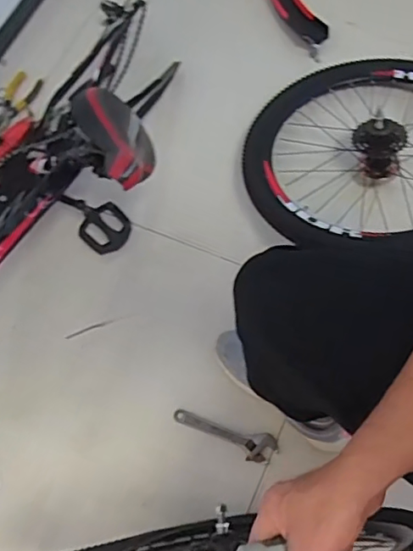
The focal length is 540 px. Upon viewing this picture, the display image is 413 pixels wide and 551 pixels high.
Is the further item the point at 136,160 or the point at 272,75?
the point at 272,75

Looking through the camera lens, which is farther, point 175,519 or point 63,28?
point 63,28

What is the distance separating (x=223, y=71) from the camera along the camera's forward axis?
1287 mm

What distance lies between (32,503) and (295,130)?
0.83 meters

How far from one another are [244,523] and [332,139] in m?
0.71

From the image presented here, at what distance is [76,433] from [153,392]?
155 millimetres

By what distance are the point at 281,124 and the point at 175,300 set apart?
0.42 metres

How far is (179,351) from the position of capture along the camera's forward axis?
39.35 inches

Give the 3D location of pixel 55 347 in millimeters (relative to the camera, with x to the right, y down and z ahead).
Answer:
(-273, 134, 1073)

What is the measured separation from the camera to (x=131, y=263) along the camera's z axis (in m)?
1.10

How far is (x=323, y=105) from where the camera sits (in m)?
1.09

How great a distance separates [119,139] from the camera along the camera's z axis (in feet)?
2.60

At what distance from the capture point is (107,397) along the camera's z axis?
1.03 metres

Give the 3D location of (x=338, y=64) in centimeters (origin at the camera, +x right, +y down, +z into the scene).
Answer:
(28.2, -44.4, 111.9)

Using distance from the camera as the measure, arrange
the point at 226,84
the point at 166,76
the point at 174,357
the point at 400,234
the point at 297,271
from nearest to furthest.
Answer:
the point at 297,271, the point at 400,234, the point at 174,357, the point at 166,76, the point at 226,84

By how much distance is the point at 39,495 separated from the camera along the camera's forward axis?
0.98 metres

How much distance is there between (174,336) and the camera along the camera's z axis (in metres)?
1.01

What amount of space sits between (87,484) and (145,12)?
3.018 ft

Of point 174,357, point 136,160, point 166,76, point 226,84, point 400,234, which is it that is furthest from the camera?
point 226,84

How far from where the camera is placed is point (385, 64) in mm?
1078

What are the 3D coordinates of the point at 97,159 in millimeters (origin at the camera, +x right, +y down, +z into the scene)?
(-156, -172, 847)

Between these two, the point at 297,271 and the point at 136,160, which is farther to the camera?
the point at 136,160

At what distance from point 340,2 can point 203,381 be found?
82.6cm
